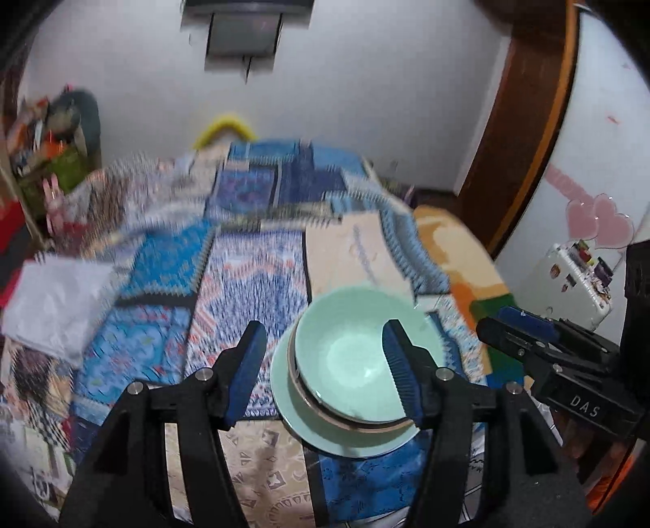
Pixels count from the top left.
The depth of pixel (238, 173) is 0.74 meters.
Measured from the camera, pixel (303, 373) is 0.18 meters away.
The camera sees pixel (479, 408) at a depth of 0.06 meters.
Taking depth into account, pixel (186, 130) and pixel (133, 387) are 1.65 meters apart.
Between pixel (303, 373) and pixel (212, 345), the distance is 0.16 meters.
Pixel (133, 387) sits 0.06 meters from the camera.
